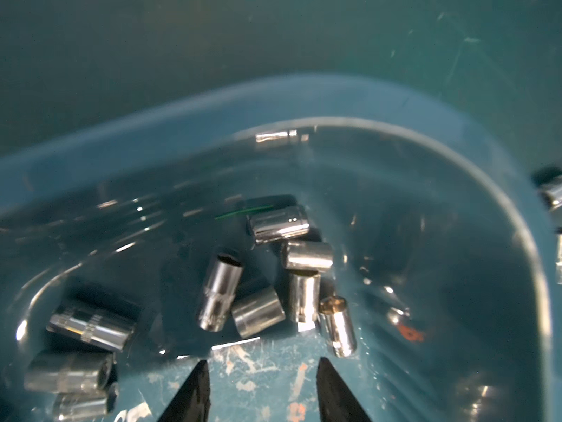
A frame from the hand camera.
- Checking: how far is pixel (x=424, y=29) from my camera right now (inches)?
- 3.8 in
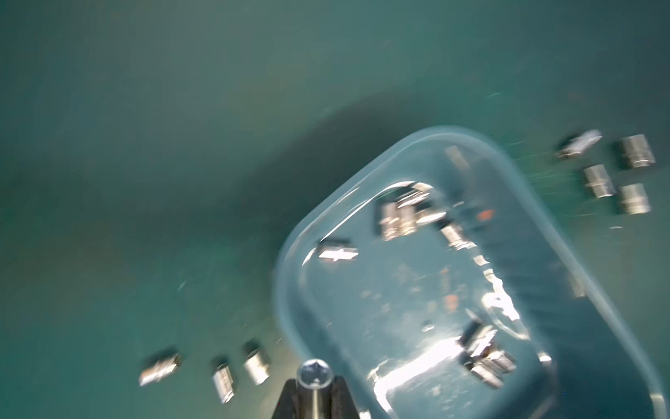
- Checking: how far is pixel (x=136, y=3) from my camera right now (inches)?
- 8.2 in
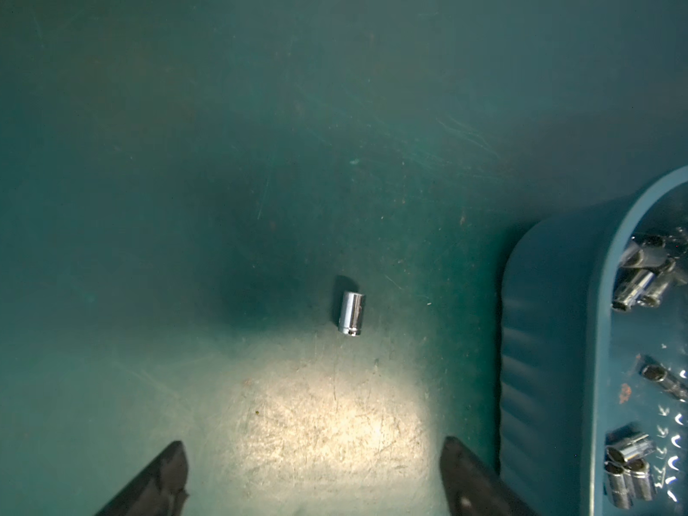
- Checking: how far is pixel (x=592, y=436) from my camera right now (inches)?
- 4.7 in
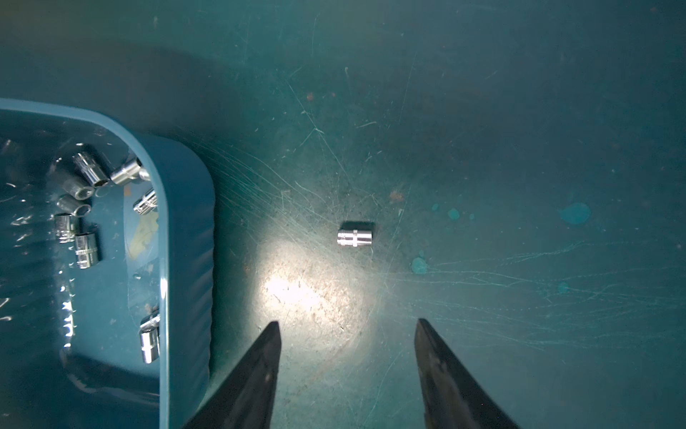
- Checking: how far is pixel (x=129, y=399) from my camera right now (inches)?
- 8.5 in
